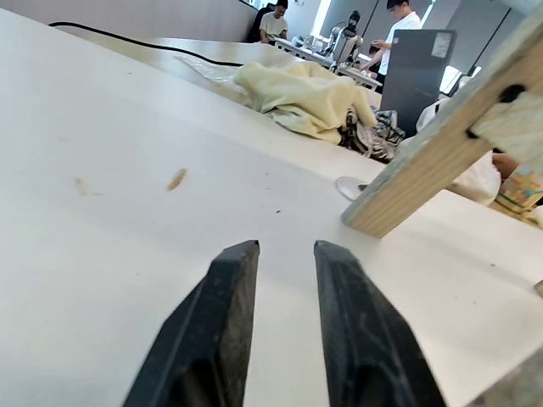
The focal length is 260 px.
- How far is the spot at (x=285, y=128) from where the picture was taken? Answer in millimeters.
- 354 millimeters
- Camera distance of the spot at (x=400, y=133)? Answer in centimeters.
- 51.8 centimeters
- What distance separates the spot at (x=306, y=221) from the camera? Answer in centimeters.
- 20.0 centimeters
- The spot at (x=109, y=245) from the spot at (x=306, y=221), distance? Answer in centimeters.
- 12.8 centimeters
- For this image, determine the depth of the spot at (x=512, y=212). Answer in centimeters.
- 52.0 centimeters
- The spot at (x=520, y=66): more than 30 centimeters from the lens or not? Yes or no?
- No
